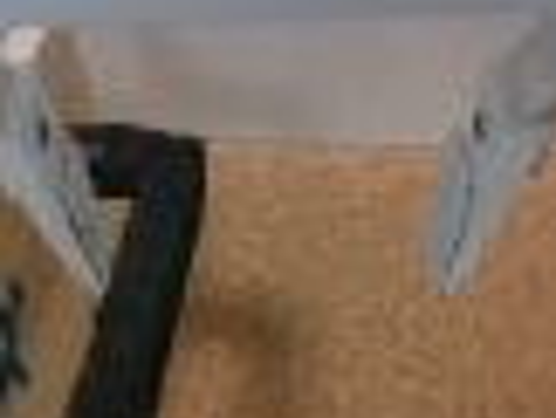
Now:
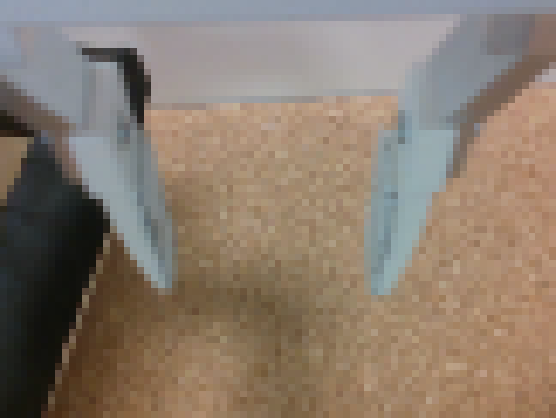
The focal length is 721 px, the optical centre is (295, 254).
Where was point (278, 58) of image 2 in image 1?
[268, 108]
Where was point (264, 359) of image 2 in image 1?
[255, 374]
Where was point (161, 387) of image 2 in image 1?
[167, 393]
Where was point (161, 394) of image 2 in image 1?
[167, 399]
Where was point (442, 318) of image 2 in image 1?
[403, 347]
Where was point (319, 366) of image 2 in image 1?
[302, 382]
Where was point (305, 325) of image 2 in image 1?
[290, 346]
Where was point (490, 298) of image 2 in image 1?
[442, 332]
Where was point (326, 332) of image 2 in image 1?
[307, 353]
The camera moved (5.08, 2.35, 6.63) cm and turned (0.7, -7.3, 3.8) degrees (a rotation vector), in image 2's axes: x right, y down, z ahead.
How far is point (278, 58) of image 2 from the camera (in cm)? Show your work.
In image 1: (268, 108)
Lens distortion: small
Without the rotation = (268, 108) rotated by (-0.7, 7.3, -3.8) degrees = (351, 116)
Disparity in x = 351 - 278 = 73 px
Pixels from centre = 351 - 295 = 56 px
Depth = (focal length * move right - pixels from centre * move ahead) / disparity = (721 * 5.08 - 56 * 6.63) / 73 = (3662.68 - 371.28) / 73 = 3291.4 / 73 = 45.1 cm
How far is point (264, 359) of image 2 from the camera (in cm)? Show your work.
In image 1: (255, 374)
Lens distortion: small
Without the rotation = (255, 374) rotated by (-0.7, 7.3, -3.8) degrees = (355, 383)
Disparity in x = 355 - 264 = 91 px
Pixels from centre = 355 - 295 = 60 px
Depth = (focal length * move right - pixels from centre * move ahead) / disparity = (721 * 5.08 - 60 * 6.63) / 91 = (3662.68 - 397.8) / 91 = 3264.88 / 91 = 35.9 cm
